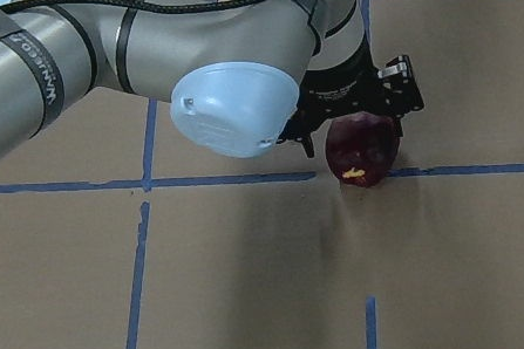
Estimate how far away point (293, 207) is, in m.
0.871
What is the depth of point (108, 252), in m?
0.865
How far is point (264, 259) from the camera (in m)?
0.852
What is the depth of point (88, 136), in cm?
92.8
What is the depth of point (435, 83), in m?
0.925
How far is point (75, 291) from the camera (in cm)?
84.9
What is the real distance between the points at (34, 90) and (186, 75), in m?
0.096
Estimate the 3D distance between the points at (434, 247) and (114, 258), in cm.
33.6
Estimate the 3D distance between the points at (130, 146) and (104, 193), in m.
0.060
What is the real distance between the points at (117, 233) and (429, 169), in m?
0.340
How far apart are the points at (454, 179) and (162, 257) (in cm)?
31.9
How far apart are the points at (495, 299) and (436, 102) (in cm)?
23.1
